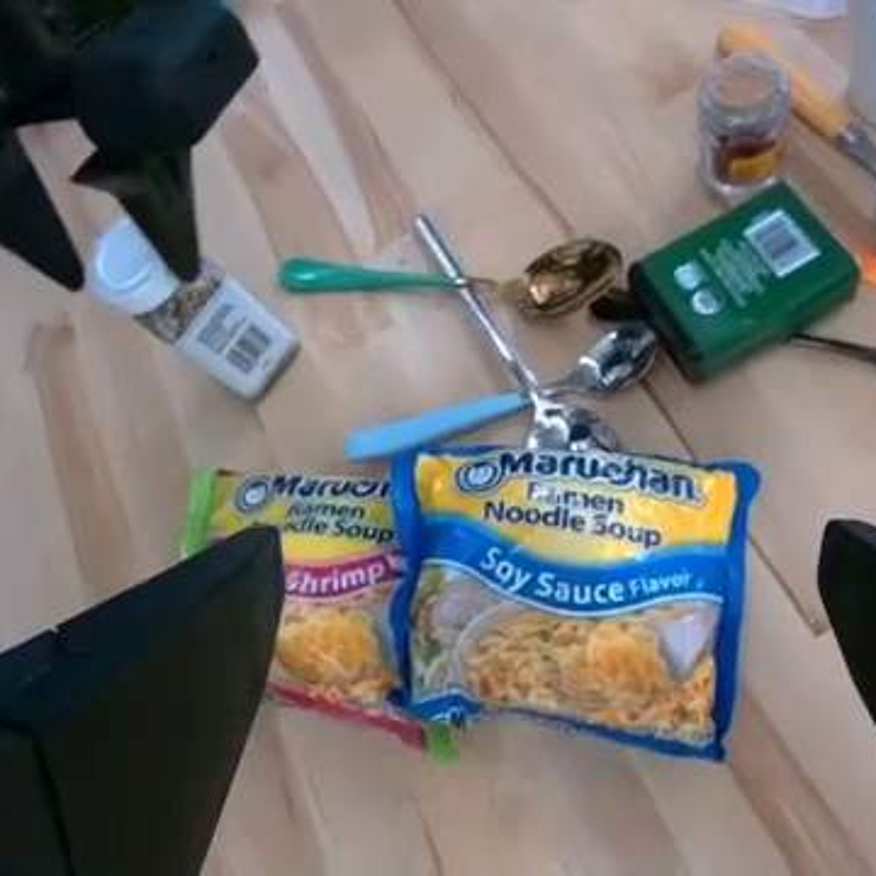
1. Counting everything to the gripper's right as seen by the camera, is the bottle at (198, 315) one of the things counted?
No.
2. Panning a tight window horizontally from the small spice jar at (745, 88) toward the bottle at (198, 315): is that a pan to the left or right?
Left.
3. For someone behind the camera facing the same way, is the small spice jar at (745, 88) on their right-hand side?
Yes.
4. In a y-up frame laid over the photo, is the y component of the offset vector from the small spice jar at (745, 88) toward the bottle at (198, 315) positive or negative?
Negative.
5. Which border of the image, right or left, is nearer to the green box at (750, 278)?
Right.
